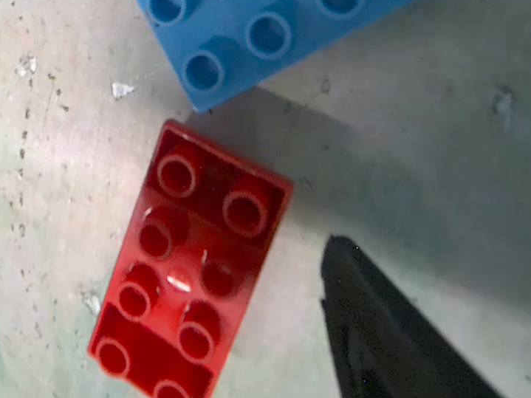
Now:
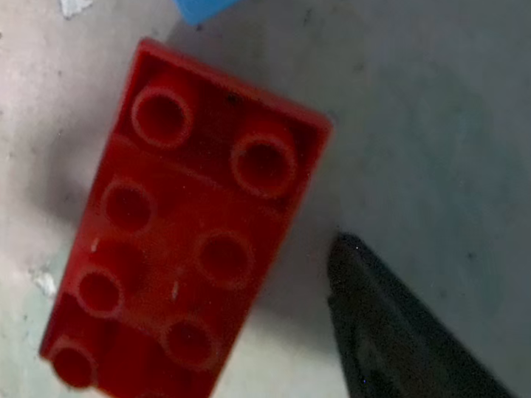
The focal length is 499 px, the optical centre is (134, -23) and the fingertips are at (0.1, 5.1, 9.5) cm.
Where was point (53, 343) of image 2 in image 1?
[99, 341]
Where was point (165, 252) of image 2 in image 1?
[178, 274]
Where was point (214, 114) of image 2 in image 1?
[214, 175]
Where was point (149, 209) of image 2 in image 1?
[167, 241]
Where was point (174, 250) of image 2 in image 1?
[184, 273]
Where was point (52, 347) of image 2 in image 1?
[98, 344]
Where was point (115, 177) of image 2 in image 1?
[145, 217]
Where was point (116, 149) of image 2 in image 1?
[146, 197]
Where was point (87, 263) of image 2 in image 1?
[124, 280]
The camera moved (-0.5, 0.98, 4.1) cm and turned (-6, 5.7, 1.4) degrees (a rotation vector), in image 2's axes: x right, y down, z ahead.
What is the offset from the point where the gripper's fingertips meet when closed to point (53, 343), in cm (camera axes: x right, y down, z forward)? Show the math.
Match in image 1: (99, 341)
Lens distortion: small, but non-square pixels can throw off triangulation
Estimated depth ~ 9.1 cm
Right of the camera ~ -1.5 cm
Down from the camera ~ 6.2 cm
From the fingertips = (right, down, depth) - fingertips = (-1.5, 6.2, 9.1) - (0.1, 5.1, 9.5) = (-1.6, 1.1, -0.4) cm
Between the fingers? yes
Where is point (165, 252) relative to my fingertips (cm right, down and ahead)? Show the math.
Match in image 1: (178, 274)
Lens distortion: small, but non-square pixels can throw off triangulation
Estimated depth ~ 8.3 cm
Right of the camera ~ 0.5 cm
Down from the camera ~ 4.3 cm
From the fingertips = (right, down, depth) - fingertips = (0.5, 4.3, 8.3) - (0.1, 5.1, 9.5) = (0.4, -0.8, -1.2) cm
Between the fingers? maybe
